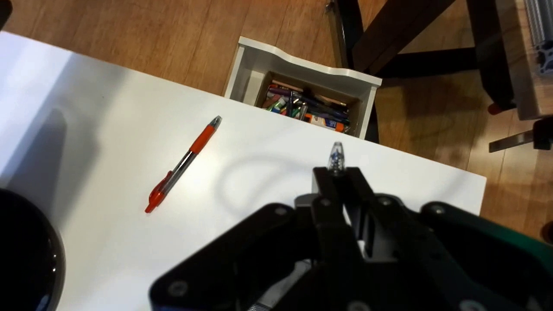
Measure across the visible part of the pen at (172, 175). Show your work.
Real size ≈ 14.0 cm
Opposite edges: (145, 211), (218, 115)
Apparent size = √((218 - 145)² + (211 - 115)²) = 121 px
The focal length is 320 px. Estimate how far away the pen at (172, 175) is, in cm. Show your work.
Distance from the camera = focal length × real size / apparent size = 320 × 14.0 / 121 = 37.0 cm
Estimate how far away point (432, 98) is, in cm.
118.2
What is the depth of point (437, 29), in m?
1.167
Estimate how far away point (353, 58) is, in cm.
101.9
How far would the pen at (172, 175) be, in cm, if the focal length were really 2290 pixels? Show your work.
Distance from the camera = focal length × real size / apparent size = 2290 × 14.0 / 121 = 265.0 cm
